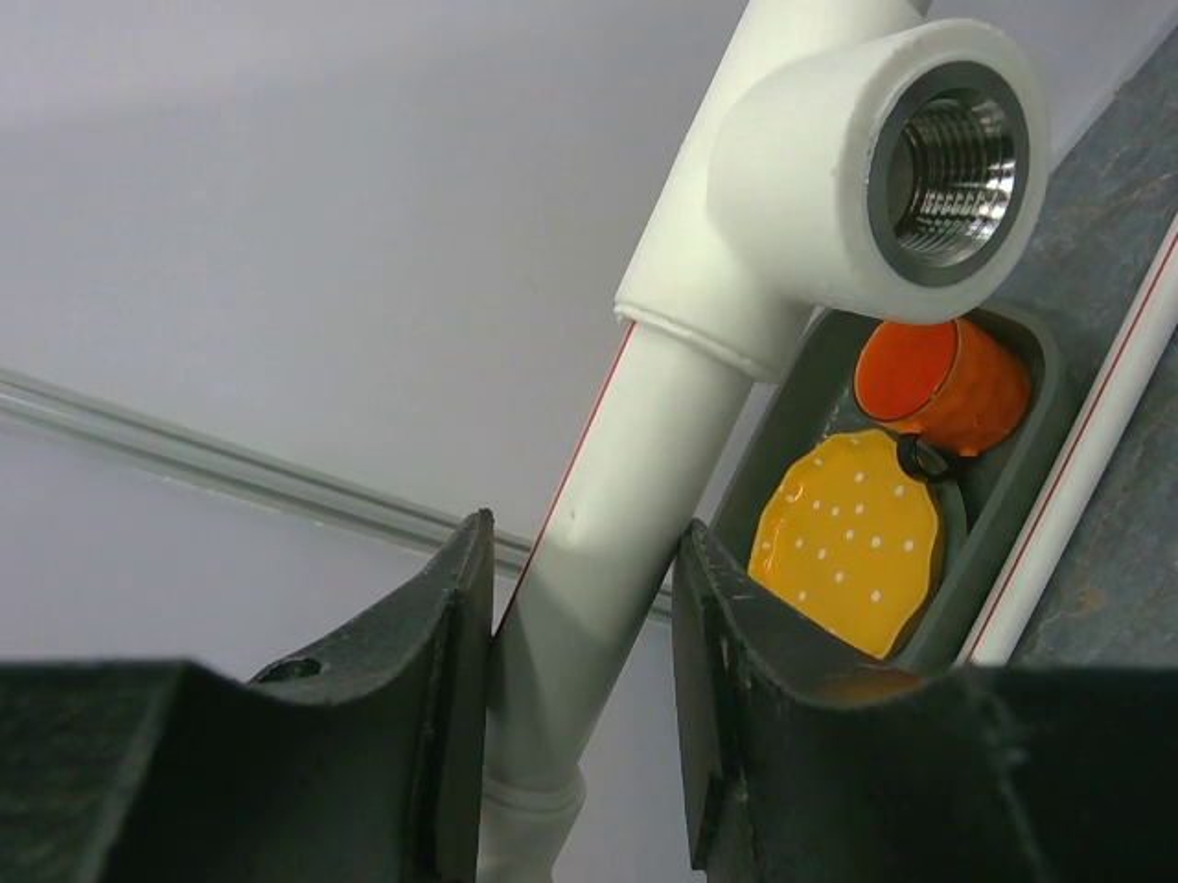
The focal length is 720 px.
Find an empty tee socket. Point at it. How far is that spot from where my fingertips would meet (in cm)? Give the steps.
Where the fingertips would meet: at (591, 535), depth: about 14.9 cm
Empty tee socket: at (959, 166), depth: about 10.5 cm
Ahead = object depth - fingertip depth = 10.5 - 14.9 = -4.4 cm
Right of the fingertips: about 5.5 cm
Down from the fingertips: about -6.0 cm
Distance = sqrt(ahead^2 + right^2 + down^2) = sqrt((-4.4)^2 + 5.5^2 + (-6.0)^2) = 9.3 cm
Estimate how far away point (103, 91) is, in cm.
45.5
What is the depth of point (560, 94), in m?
0.497
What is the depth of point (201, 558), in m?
0.535
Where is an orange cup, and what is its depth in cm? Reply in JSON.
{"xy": [939, 383], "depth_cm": 46.0}
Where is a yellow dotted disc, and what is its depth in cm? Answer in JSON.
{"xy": [856, 543], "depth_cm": 54.9}
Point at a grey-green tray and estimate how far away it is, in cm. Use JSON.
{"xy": [1053, 396], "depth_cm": 41.7}
